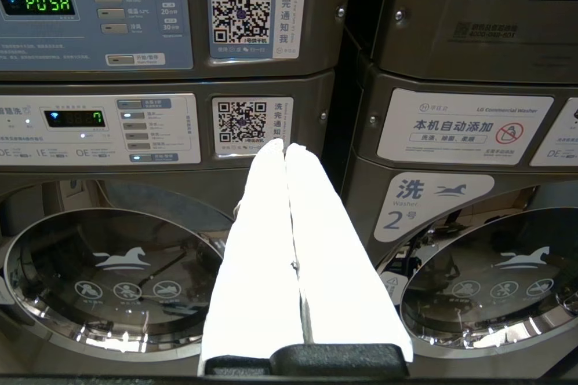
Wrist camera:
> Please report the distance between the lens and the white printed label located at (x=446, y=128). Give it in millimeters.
The white printed label located at (x=446, y=128) sits about 491 millimeters away.
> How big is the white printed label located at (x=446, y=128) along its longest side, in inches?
Probably 7.6 inches.
